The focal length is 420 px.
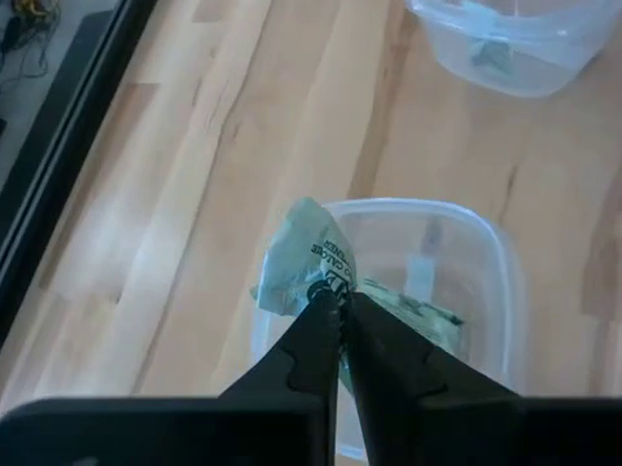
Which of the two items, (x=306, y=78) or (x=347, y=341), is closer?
(x=347, y=341)

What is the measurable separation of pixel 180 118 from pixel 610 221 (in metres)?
0.258

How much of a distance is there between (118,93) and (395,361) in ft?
1.128

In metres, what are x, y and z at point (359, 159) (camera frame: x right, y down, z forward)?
(0.026, -0.039, 0.223)

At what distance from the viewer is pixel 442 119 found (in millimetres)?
210

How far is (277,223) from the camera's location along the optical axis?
0.758 feet

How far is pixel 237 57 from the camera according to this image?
0.290 m

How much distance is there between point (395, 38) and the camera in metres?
0.239

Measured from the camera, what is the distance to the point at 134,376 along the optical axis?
9.38 inches

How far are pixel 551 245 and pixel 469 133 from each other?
64mm

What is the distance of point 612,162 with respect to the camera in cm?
17.3

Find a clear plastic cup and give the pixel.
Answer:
[456,277]

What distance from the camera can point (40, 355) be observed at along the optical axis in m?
0.276

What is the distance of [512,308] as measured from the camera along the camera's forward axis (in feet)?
0.559

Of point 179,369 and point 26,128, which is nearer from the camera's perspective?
point 179,369

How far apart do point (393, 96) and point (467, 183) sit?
0.066 metres

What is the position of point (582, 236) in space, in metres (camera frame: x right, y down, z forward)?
(0.108, 0.001, 0.168)

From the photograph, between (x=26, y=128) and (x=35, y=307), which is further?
(x=26, y=128)
